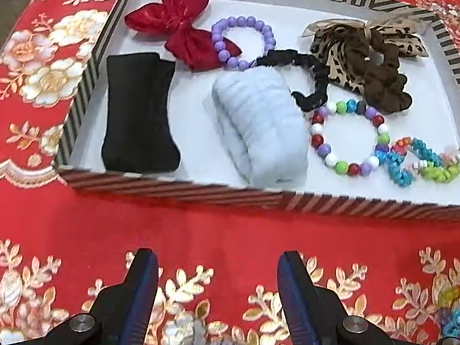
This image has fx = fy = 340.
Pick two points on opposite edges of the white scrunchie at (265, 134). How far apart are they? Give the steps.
Real size ≈ 5.8 cm
Edge pixels: (221, 137), (303, 118)
Size in the image = √((303 − 221)² + (137 − 118)²) = 84 px
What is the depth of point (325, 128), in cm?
25.5
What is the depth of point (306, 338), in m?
0.083
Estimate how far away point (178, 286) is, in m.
0.207
